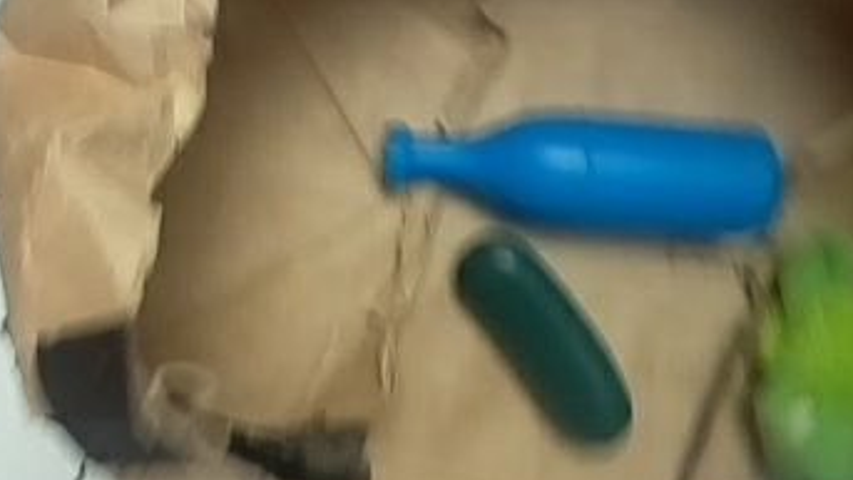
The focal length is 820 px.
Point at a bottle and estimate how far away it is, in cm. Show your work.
Position in the image: (620, 175)
Opposite edges: (382, 155), (779, 188)
Size in the image = √((779 − 382)² + (188 − 155)²) = 398 px
Real size ≈ 11.0 cm
Depth = focal length × real size ÷ size in the image = 820 × 11.0 ÷ 398 = 22.7 cm
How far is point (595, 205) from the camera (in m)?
0.229
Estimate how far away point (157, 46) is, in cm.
15.0
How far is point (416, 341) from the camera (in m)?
0.250
